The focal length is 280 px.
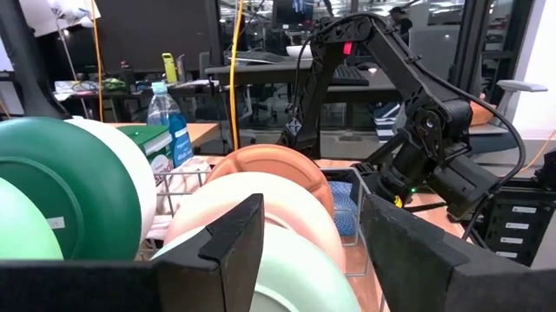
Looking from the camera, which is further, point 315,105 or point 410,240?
point 315,105

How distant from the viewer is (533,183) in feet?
2.173

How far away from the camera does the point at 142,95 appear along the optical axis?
2.137m

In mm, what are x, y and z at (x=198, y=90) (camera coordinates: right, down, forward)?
(-622, -519, 2126)

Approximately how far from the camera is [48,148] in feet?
0.973

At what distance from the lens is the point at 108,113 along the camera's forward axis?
7.876 feet

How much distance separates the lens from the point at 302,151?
0.688 meters

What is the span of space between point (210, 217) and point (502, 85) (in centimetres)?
205.1

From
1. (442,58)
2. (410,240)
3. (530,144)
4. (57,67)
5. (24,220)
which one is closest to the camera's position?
(410,240)

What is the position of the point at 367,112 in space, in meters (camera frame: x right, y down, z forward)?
(1.056, -0.571, 3.429)

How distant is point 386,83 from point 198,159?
2.541 feet

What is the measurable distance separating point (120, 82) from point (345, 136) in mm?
2400

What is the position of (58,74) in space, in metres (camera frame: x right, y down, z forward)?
(-2.805, -1.075, 3.512)

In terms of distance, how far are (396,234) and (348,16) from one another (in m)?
0.484

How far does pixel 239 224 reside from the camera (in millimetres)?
78

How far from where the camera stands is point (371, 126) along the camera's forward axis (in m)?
3.471

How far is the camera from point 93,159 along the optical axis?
0.314 meters

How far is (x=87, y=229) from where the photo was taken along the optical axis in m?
0.296

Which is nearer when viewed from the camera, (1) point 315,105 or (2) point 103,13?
(1) point 315,105

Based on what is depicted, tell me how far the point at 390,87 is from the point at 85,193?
3.210ft

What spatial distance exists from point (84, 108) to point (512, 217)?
2696 mm

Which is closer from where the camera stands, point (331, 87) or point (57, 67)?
point (331, 87)

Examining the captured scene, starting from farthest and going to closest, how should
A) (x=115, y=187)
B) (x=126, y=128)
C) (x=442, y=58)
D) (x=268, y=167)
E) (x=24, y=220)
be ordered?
(x=442, y=58), (x=126, y=128), (x=268, y=167), (x=115, y=187), (x=24, y=220)
